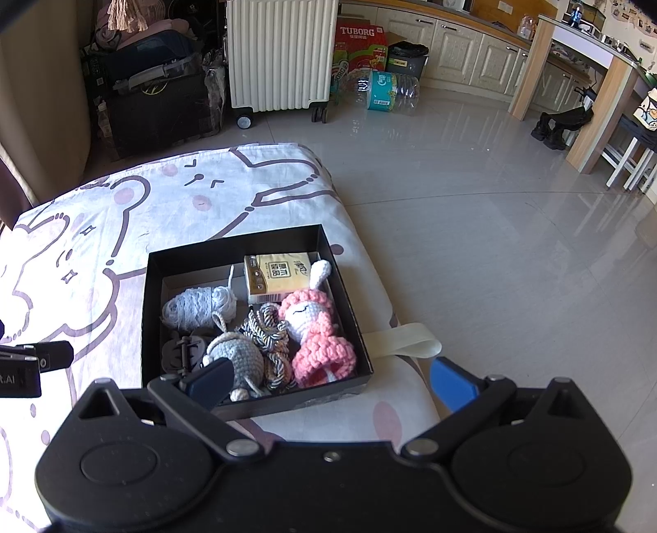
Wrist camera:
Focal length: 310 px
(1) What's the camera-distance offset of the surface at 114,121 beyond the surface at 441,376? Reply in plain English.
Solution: Estimated 0.572 m.
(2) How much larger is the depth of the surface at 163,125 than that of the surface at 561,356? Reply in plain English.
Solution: By about 0.232 m.
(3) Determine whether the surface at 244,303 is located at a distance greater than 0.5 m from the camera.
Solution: no
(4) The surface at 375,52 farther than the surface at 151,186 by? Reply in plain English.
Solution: It's 0.584 m farther away.
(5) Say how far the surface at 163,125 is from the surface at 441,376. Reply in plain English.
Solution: Somewhere around 1.037 m.
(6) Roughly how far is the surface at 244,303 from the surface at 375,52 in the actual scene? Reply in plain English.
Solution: About 1.288 m.
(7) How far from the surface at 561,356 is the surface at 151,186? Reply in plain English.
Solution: roughly 0.911 m
